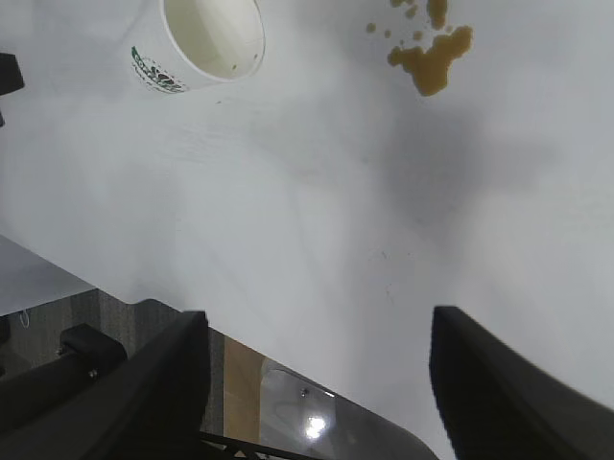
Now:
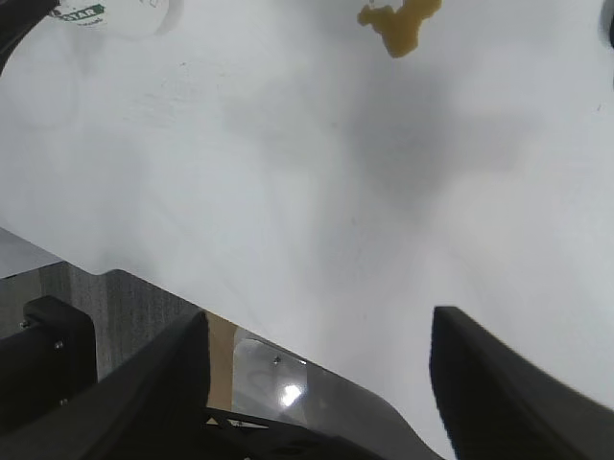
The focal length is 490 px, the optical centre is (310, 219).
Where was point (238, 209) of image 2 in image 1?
[269, 241]
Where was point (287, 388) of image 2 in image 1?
[314, 421]
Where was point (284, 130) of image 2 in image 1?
[315, 165]
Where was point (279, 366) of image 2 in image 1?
[307, 398]
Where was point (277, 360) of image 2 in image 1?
[305, 392]
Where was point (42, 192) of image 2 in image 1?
[81, 222]
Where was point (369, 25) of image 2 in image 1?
[399, 65]
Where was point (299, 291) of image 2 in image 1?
[329, 323]
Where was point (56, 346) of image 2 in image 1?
[90, 374]
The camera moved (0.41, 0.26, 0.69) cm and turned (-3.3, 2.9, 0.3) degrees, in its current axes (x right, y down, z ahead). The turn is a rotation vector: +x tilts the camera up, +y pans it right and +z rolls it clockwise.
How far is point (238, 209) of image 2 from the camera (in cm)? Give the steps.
Match in image 1: (269, 241)
Lens distortion: small
Corrected for the turn = (269, 241) rotated by (3.3, -2.9, -0.3) degrees = (244, 213)
Shift in x = 244 - 238 = 6 px, too small to triangulate
Depth by eye ≈ 39.4 cm
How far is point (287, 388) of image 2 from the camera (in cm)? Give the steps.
Match in image 1: (314, 421)
Lens distortion: small
Corrected for the turn = (314, 421) rotated by (3.3, -2.9, -0.3) degrees = (290, 389)
Shift in x = 290 - 287 = 3 px, too small to triangulate
Depth by eye ≈ 49.7 cm
